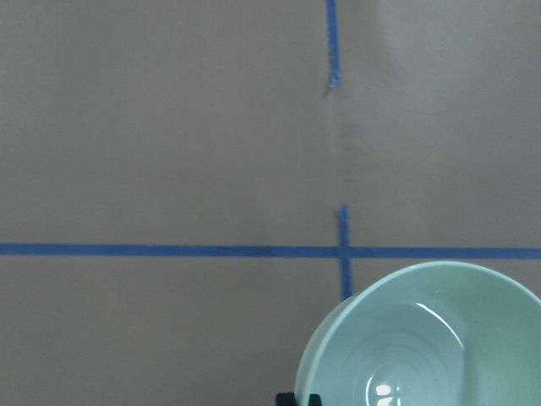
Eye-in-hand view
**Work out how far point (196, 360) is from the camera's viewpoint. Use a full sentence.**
Point (196, 360) is at a depth of 31.8 cm.

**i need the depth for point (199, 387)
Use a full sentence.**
In camera coordinates, point (199, 387) has a depth of 31.4 cm.

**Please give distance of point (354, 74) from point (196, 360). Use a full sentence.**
The estimated distance from point (196, 360) to point (354, 74) is 29.5 cm.

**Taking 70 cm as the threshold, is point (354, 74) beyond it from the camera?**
no

